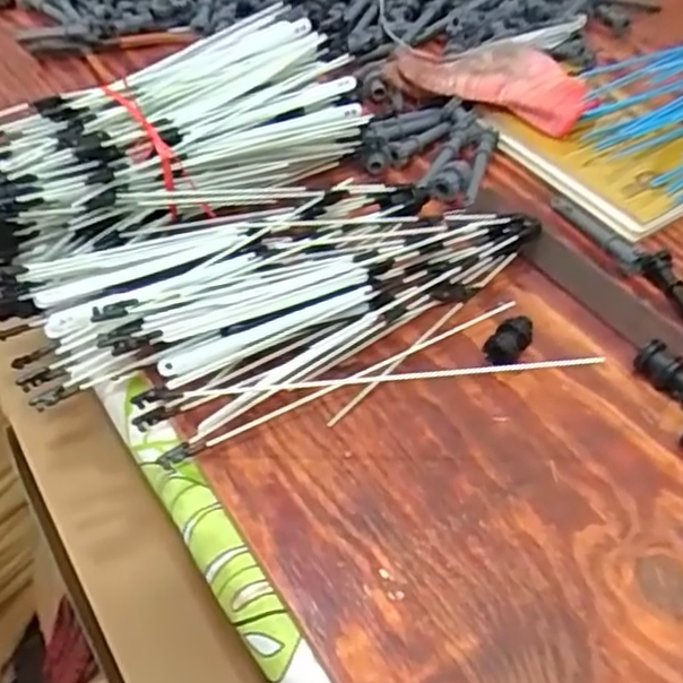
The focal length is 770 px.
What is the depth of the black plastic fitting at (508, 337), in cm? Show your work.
Endpoints: (527, 316), (490, 364)
Physical span ≈ 4.0 cm
Span in pixels = sqrt((527 - 490)^2 + (364 - 316)^2) = 61 px
Depth = focal length * physical span / span in pixels = 770 * 4.0 / 61 = 50.5 cm
